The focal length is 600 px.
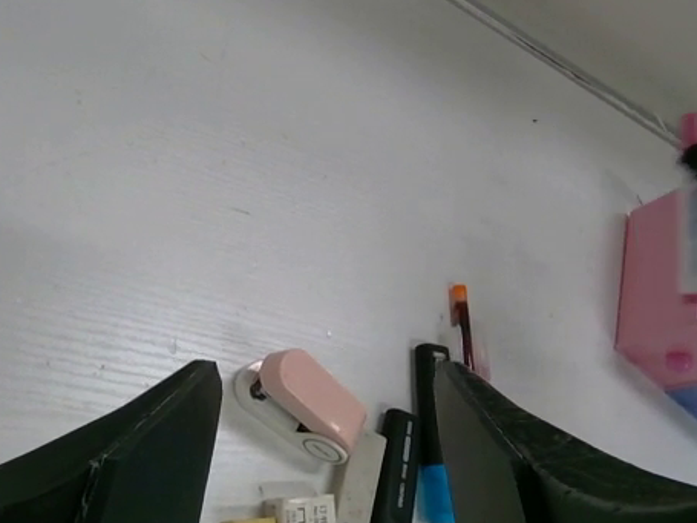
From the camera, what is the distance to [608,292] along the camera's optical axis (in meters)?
0.516

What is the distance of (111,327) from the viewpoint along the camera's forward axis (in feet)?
0.866

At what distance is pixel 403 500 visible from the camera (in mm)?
298

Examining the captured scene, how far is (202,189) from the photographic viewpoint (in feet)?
1.047

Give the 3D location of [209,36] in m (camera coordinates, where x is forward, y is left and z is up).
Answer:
(0.362, 0.082, 0.132)

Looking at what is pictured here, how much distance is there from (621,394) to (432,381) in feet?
0.706

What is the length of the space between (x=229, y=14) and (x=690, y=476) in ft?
1.647

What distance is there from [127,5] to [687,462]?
21.07 inches

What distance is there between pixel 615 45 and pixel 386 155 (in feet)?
1.221

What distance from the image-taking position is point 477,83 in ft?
1.694

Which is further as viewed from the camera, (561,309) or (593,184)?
(593,184)

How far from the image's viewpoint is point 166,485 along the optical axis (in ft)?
0.332

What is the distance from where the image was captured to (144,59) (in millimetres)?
329

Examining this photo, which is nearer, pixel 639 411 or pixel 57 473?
pixel 57 473

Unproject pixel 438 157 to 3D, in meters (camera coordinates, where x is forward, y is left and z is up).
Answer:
(0.447, -0.066, 0.076)

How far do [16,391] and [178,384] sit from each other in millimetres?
150

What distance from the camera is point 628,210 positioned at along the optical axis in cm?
59.2

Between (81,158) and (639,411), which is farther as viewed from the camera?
(639,411)

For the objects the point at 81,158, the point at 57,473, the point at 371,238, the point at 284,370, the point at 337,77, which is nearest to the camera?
the point at 57,473

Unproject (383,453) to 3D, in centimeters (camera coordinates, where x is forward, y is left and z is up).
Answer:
(31.0, -1.9, -10.1)

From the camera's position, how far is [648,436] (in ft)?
1.554

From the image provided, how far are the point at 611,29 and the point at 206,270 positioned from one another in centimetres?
52.3

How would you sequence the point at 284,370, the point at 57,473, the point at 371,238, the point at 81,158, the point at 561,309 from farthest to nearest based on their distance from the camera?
the point at 561,309 → the point at 371,238 → the point at 81,158 → the point at 284,370 → the point at 57,473
